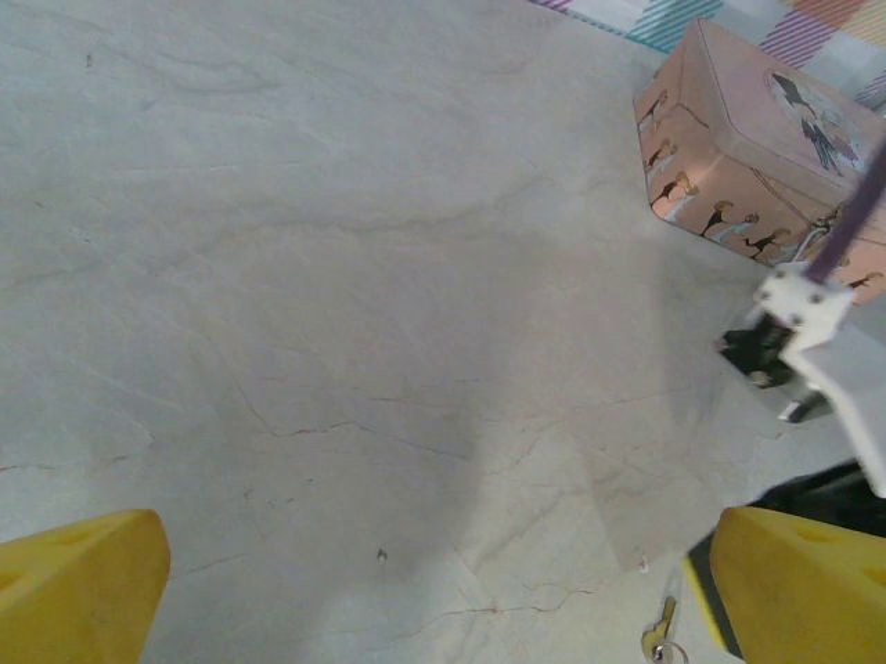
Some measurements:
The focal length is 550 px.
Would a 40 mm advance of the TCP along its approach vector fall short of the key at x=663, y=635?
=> yep
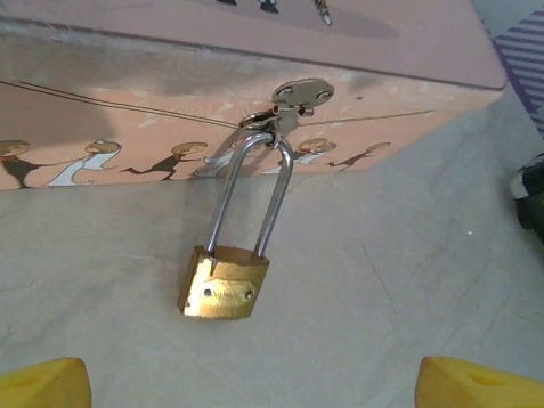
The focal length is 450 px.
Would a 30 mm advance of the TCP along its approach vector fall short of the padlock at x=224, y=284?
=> yep
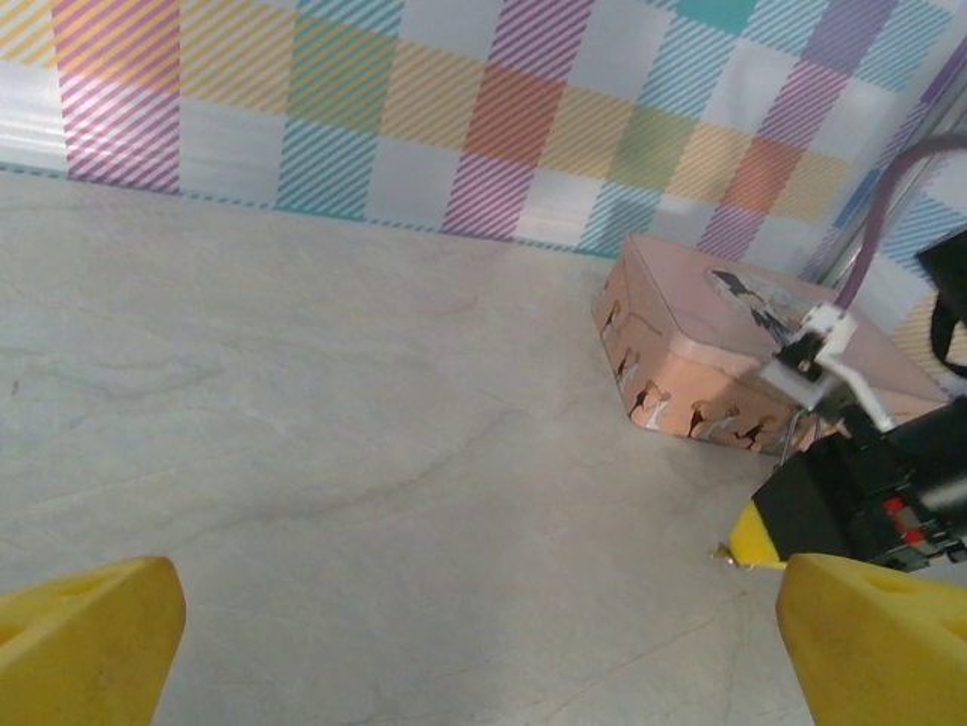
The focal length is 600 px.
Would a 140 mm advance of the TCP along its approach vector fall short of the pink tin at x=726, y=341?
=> yep
